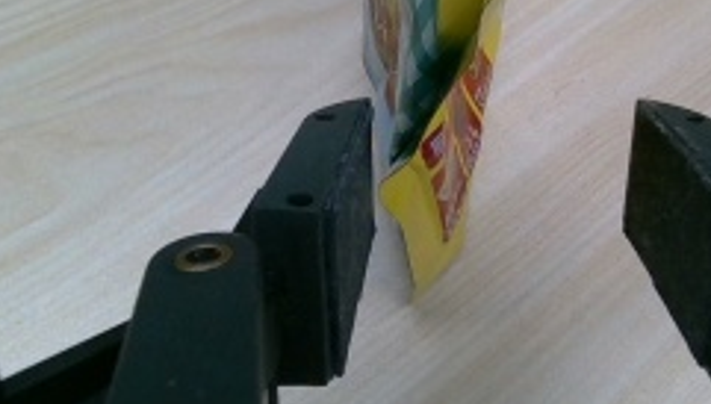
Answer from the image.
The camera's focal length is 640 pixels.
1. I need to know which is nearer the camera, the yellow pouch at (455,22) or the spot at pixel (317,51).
the yellow pouch at (455,22)
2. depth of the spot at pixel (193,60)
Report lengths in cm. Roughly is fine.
approx. 20 centimeters
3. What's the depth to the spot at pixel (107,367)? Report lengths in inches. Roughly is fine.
approx. 3 inches
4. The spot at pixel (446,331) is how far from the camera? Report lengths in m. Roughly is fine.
approx. 0.16 meters
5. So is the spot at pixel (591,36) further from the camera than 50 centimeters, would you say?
no
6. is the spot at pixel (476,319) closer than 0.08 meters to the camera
no
